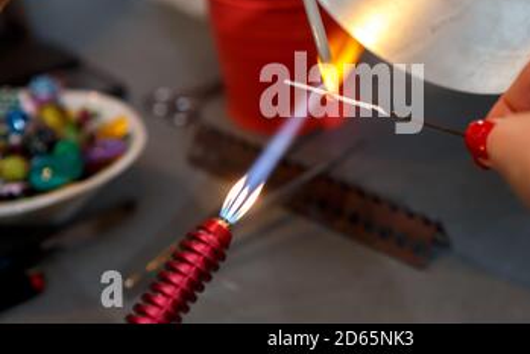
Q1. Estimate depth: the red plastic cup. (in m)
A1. 0.69 metres

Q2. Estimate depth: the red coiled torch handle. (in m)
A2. 0.46 metres

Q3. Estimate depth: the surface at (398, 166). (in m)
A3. 0.69 metres

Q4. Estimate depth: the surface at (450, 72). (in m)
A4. 0.53 metres

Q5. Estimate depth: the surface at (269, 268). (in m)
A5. 0.62 metres

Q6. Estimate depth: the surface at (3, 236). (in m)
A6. 0.62 metres

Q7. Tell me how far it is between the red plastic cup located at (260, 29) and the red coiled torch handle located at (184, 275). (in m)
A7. 0.25 metres

